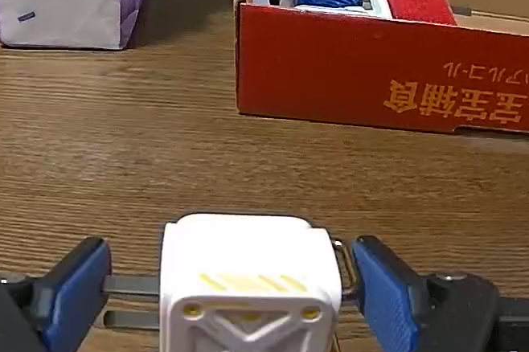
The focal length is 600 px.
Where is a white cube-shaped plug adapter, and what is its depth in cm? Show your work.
Location: (251, 288)
Opposite edges: (159, 306), (339, 306)
Size in pixels = 339 - 159 = 180 px
Actual size ≈ 3.9 cm
Depth = focal length * actual size / size in pixels = 600 * 3.9 / 180 = 13.0 cm
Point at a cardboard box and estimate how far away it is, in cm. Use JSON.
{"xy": [497, 71], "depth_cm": 31.7}
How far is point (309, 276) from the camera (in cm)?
12.9
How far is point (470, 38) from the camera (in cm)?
31.0
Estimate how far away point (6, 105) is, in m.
0.362
